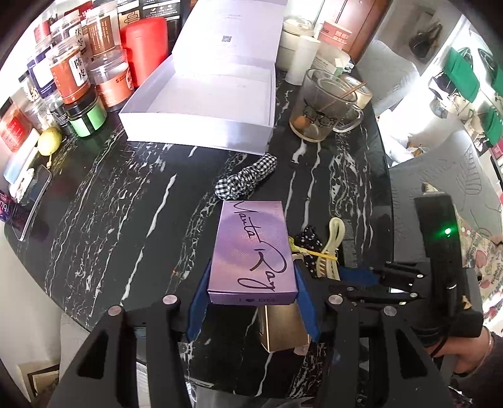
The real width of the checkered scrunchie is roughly 0.03 m.
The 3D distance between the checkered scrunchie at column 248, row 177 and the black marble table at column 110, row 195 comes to 0.19 m.
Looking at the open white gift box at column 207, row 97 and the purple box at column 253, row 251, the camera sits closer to the purple box.
